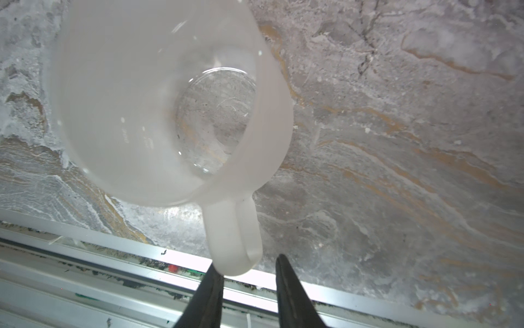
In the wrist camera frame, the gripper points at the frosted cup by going up.
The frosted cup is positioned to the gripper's left.
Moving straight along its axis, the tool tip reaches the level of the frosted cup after 89 mm.
